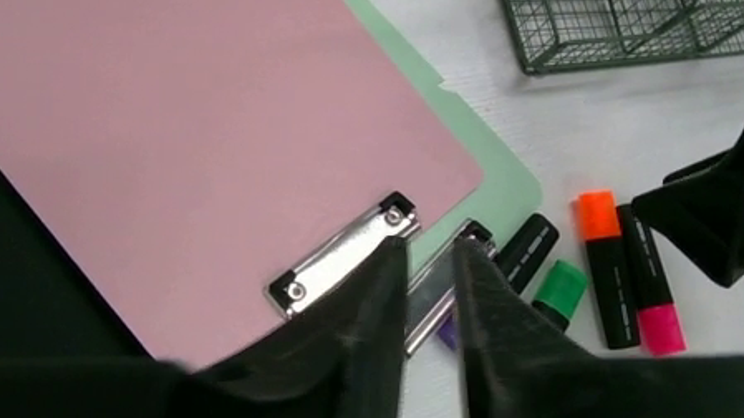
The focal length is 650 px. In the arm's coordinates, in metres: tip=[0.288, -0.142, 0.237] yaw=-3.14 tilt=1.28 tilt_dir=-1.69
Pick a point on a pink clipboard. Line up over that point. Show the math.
Pink clipboard: at (136, 40)
Spot straight below the gripper: (289, 350)
Offset right in the image ≈ -0.100 m
Offset up in the image ≈ 0.165 m
Image right, in the arm's axes = (cos(yaw), sin(yaw)) = (cos(-3.14), sin(-3.14)) = (-1.000, -0.002)
Image up, in the arm's axes = (-sin(yaw), cos(yaw)) = (0.002, -1.000)
Move = offset right * image right + offset up * image up = -0.100 * (-1.000, -0.002) + 0.165 * (0.002, -1.000) = (0.100, -0.165) m
Goal = tip + move = (0.288, -0.142) + (0.100, -0.165) = (0.388, -0.307) m
Distance to move = sqrt(0.100^2 + (-0.165)^2) = 0.193 m
Already lined up (within 0.02 m)? 0.193 >= 0.02, so no
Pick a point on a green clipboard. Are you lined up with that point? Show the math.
Green clipboard: at (507, 194)
Spot straight below the gripper: (289, 350)
Offset right in the image ≈ 0.134 m
Offset up in the image ≈ 0.106 m
Image right, in the arm's axes = (cos(yaw), sin(yaw)) = (cos(-3.14), sin(-3.14)) = (-1.000, -0.002)
Image up, in the arm's axes = (-sin(yaw), cos(yaw)) = (0.002, -1.000)
Move = offset right * image right + offset up * image up = 0.134 * (-1.000, -0.002) + 0.106 * (0.002, -1.000) = (-0.134, -0.106) m
Goal = tip + move = (0.288, -0.142) + (-0.134, -0.106) = (0.154, -0.248) m
Distance to move = sqrt((-0.134)^2 + (-0.106)^2) = 0.171 m
Lined up (within 0.02 m)? 0.171 >= 0.02, so no
